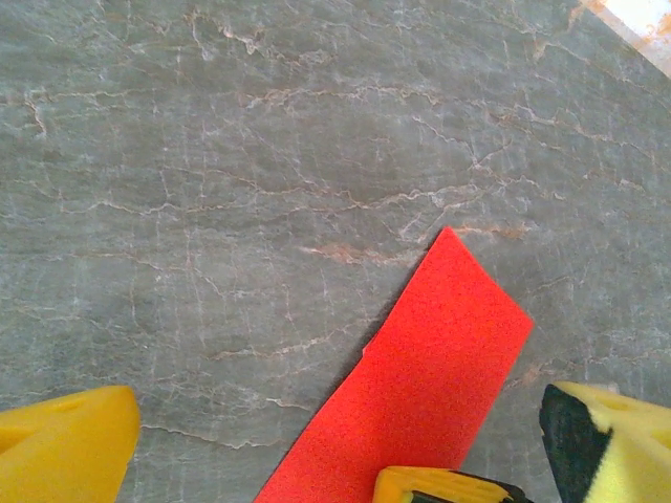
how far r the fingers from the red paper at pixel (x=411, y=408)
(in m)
0.160 m
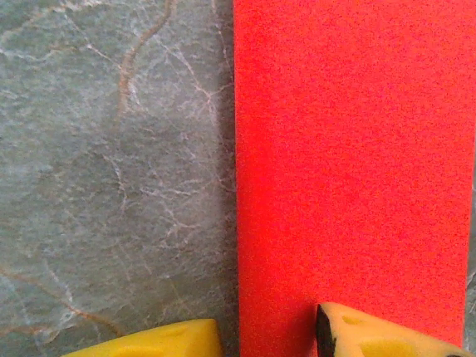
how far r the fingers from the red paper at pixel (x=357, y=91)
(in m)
0.072 m
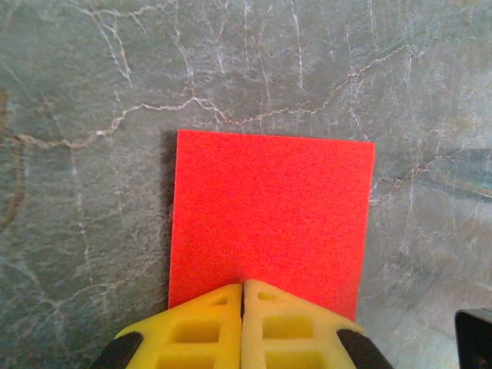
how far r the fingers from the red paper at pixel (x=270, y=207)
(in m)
0.029 m
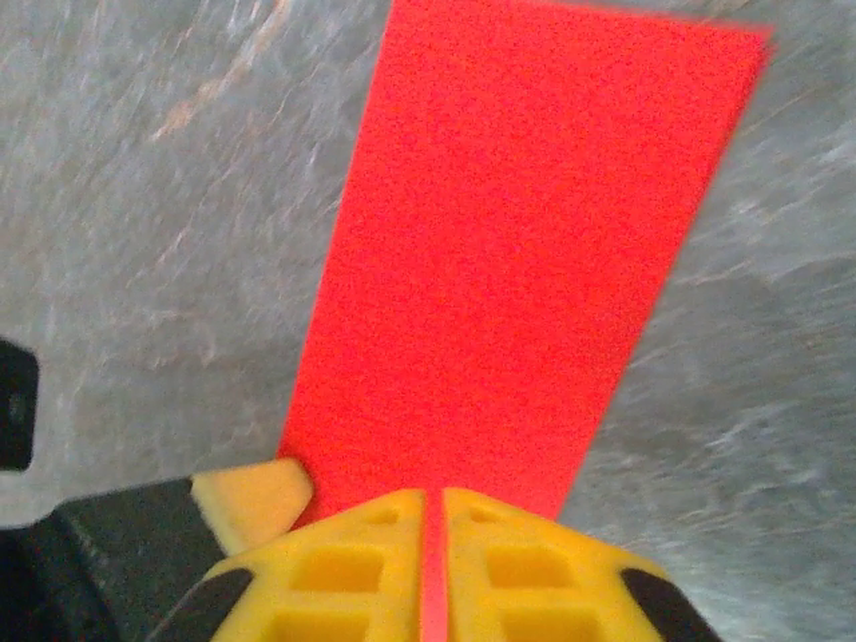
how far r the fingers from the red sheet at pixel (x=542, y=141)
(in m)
0.092 m
